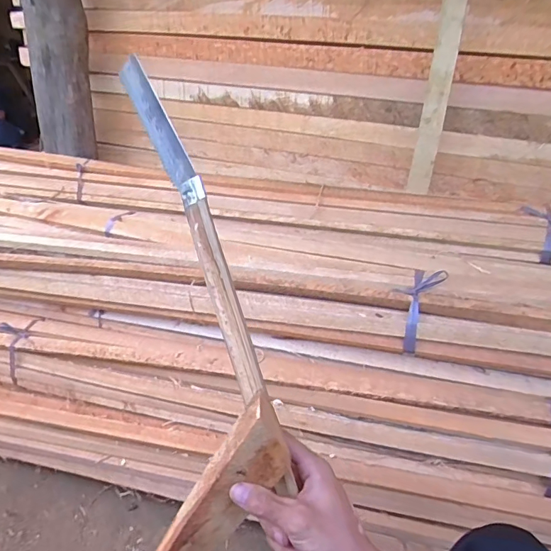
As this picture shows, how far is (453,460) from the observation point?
2.258ft

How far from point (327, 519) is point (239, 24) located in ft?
3.858

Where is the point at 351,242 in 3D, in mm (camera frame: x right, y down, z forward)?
(166, -72, 957)

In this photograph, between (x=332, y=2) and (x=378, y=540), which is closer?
(x=378, y=540)

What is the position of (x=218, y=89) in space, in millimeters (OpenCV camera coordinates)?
(-160, -521, 1251)

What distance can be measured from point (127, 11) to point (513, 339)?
1.305 metres

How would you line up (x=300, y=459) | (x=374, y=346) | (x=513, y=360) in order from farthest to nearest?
(x=374, y=346) > (x=513, y=360) > (x=300, y=459)

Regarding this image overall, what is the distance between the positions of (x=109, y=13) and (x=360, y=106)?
0.782 metres

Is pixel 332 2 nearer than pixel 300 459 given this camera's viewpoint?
No

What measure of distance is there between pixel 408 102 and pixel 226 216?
1.704 ft

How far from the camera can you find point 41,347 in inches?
36.81

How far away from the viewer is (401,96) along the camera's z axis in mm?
1071

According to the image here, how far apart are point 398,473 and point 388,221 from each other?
50.3cm

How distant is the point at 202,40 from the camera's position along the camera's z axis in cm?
122.1

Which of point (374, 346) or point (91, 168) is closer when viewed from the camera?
point (374, 346)

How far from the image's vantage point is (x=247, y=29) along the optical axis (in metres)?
1.157

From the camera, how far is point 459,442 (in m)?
0.685

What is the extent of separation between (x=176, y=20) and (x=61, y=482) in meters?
1.205

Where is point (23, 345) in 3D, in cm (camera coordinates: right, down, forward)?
(-53.4, 14.9, 94.4)

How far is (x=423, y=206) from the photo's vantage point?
927mm

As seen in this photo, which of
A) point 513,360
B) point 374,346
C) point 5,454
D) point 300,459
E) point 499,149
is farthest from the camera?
point 499,149

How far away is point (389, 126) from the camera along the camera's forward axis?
1100mm

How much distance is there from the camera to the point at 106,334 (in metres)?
0.960
